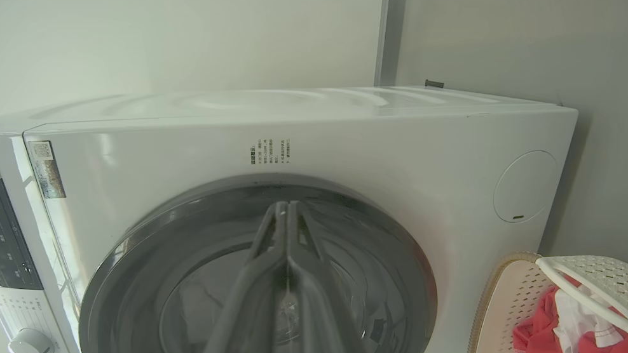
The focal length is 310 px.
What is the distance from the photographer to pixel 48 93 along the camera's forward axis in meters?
0.829

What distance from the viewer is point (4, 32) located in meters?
0.766

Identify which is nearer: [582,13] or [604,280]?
[604,280]

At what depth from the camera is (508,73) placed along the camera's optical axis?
58.0 cm

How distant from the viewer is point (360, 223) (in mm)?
385

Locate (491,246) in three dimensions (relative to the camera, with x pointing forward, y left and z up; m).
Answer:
(0.462, -0.261, -0.103)

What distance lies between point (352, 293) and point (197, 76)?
2.444 feet

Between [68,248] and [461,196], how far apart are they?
50.2cm

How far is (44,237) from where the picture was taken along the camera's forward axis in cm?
36.0

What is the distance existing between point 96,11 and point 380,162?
0.851 m

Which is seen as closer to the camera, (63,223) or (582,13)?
(63,223)

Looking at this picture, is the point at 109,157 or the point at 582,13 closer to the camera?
the point at 109,157

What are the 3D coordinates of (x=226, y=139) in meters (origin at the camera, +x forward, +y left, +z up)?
(0.351, 0.098, 0.041)

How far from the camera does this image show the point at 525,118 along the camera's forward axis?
0.414 m

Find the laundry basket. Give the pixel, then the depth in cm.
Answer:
(625, 284), 32.5 cm

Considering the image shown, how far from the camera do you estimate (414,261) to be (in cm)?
41.3

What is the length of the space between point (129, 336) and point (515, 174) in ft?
1.823

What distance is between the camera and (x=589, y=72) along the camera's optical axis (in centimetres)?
43.6
